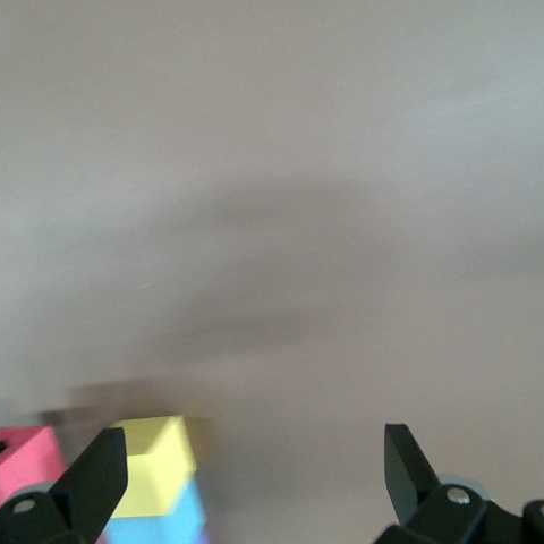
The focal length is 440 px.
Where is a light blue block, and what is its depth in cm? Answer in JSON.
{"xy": [183, 526], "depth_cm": 40.8}
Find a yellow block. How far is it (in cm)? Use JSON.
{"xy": [160, 458], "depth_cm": 37.9}
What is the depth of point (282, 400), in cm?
39.6
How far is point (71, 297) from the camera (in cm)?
40.4
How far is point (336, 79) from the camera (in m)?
0.326
